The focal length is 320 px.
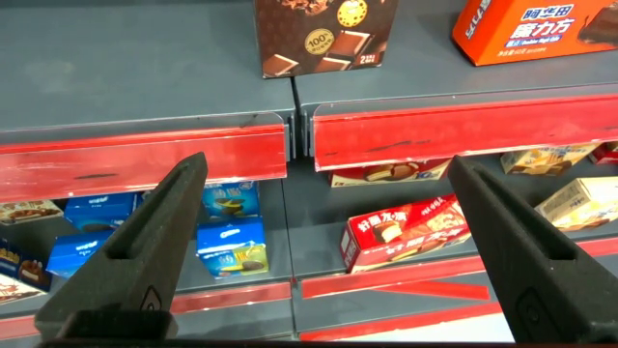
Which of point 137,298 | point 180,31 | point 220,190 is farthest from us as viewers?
point 220,190

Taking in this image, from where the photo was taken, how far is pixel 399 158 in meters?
0.22

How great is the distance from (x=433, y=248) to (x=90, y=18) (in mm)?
537

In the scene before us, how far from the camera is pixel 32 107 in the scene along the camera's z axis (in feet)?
0.66

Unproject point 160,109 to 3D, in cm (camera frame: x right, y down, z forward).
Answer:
(-9.4, -4.0, 20.1)

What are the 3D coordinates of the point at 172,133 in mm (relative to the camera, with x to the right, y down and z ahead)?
(-83, -24, 192)

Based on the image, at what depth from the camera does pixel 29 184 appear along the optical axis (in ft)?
0.64

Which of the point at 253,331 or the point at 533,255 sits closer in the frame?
the point at 533,255

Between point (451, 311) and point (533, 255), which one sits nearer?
point (533, 255)

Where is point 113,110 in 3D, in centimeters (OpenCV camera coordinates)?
(-12.4, -3.9, 20.0)

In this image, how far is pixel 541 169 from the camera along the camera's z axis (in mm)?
616

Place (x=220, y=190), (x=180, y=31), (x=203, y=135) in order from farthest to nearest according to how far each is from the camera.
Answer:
(x=220, y=190) > (x=180, y=31) > (x=203, y=135)

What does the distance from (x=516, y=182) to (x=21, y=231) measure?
0.91 meters

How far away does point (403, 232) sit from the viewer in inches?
17.94

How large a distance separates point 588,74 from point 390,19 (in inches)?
6.08

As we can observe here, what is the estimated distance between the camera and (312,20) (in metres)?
0.19

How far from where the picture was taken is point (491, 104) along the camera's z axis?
0.21m

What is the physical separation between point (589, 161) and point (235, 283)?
2.475ft

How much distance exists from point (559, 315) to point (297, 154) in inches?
6.88

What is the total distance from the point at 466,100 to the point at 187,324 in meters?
0.53

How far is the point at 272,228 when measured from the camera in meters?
0.56

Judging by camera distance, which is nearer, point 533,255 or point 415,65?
point 533,255

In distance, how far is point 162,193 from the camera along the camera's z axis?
9.6 cm
